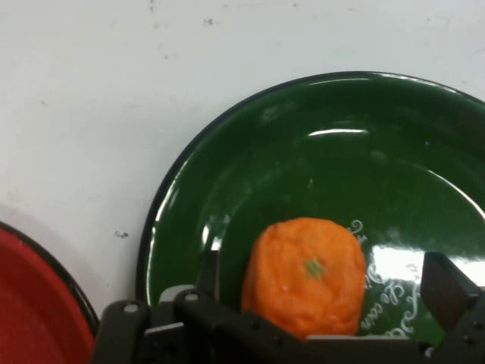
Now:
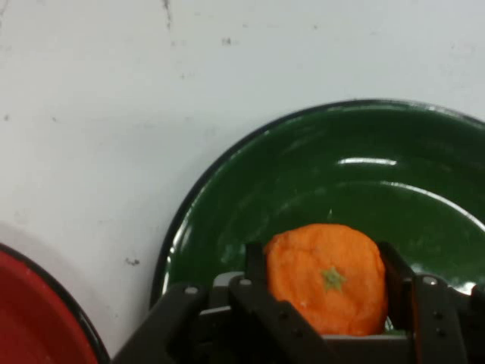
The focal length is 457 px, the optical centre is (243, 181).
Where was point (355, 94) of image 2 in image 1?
[333, 68]
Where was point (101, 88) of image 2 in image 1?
[88, 71]
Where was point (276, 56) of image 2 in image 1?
[257, 34]
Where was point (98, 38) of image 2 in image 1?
[84, 23]
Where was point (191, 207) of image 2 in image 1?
[174, 179]
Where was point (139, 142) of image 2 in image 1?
[125, 122]
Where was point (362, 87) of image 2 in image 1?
[340, 61]
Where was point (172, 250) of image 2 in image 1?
[156, 220]
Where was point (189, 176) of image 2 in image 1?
[173, 152]
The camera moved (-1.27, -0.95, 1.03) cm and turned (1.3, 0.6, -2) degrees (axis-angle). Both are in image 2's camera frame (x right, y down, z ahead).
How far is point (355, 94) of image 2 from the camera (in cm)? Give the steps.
Match in image 1: (333, 68)
Lens distortion: small
Without the rotation = (333, 68) rotated by (-1.3, -0.6, 2) degrees = (331, 82)
Parallax in x = 331 - 355 = -24 px
Pixels from centre = 331 - 243 = 88 px
Depth = (focal length × move right - pixels from centre × move ahead) / parallax = (457 × (-1.27) - 88 × 1.03) / (-24) = (-580.39 - 90.64) / (-24) = -671.03 / (-24) = 28.0 cm
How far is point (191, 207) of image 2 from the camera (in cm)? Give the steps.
Match in image 1: (174, 179)
Lens distortion: small
Without the rotation = (174, 179) rotated by (-1.3, -0.6, 2) degrees = (169, 187)
Parallax in x = 169 - 191 = -22 px
Pixels from centre = 169 - 243 = -74 px
Depth = (focal length × move right - pixels from centre × move ahead) / parallax = (457 × (-1.27) - (-74) × 1.03) / (-22) = (-580.39 - (-76.22)) / (-22) = -504.17 / (-22) = 22.9 cm
